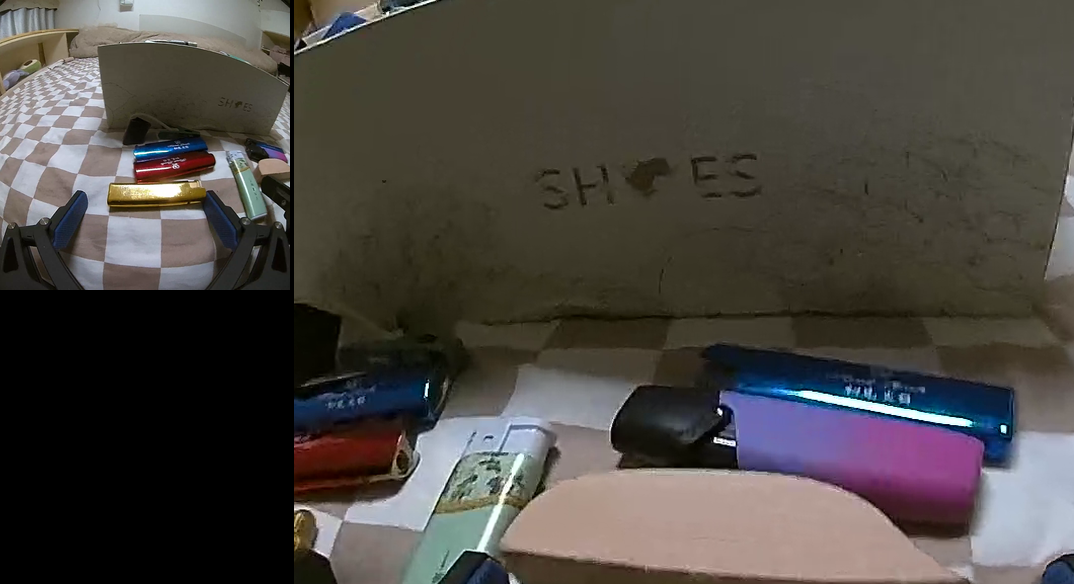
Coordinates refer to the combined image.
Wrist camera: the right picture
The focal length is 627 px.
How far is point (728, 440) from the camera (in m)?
0.13
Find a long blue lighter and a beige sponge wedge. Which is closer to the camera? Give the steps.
Long blue lighter: at (863, 387), depth ≈ 14.8 cm
Beige sponge wedge: at (742, 549), depth ≈ 10.9 cm
Depths: 10.9 < 14.8
Answer: beige sponge wedge
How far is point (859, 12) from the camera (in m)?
0.13
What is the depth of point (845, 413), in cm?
13.7
